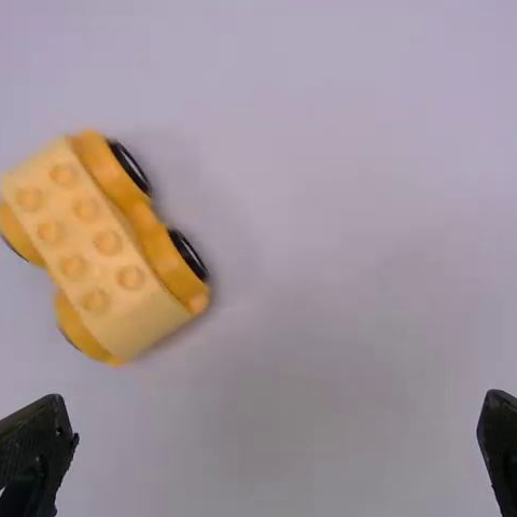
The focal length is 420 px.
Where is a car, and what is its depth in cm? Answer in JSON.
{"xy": [73, 212], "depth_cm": 16.2}
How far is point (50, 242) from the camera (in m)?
0.161
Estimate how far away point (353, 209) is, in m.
0.197
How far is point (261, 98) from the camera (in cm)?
20.3
